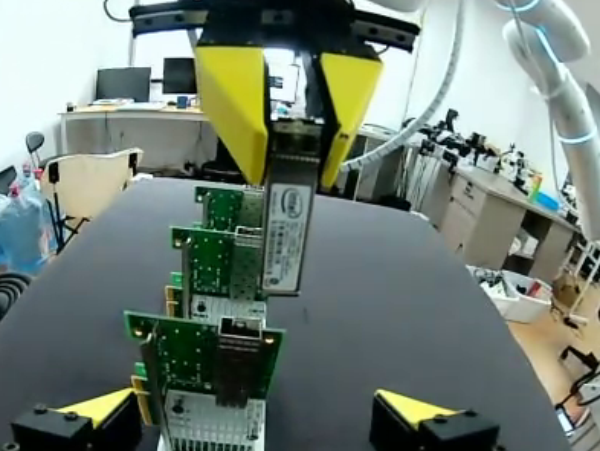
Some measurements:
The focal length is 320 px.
Query: I want to know how far the spot at (208, 205) is from the camera. Tell me briefly.
Result: I'd estimate 253 millimeters.
Query: Determine the distance from the held module at (286, 248) to the spot at (190, 356). Tell me briefly.
Result: Best guess: 70 millimeters.
Query: Please give distance of the spot at (501, 230) from the spot at (469, 69). Tell me briefly.
Result: 1805 millimeters
Query: Estimate the extra distance from the camera to the spot at (22, 340) compared with the held module at (286, 248). Tell me briefly.
Result: 122 millimeters behind.
Query: Say whether the spot at (469, 69) sits closer to the lens than the spot at (37, 196) does. (Y/N)
Result: N
